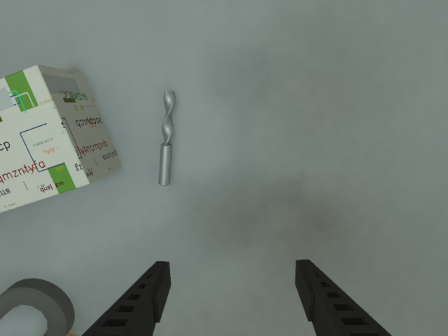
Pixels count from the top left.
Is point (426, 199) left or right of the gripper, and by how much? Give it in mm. right by 204 mm
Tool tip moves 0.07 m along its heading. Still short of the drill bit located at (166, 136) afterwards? yes
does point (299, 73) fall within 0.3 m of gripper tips yes
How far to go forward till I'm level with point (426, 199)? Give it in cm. 15.5 cm
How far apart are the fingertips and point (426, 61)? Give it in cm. 26.9 cm
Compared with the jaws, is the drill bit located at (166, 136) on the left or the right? left
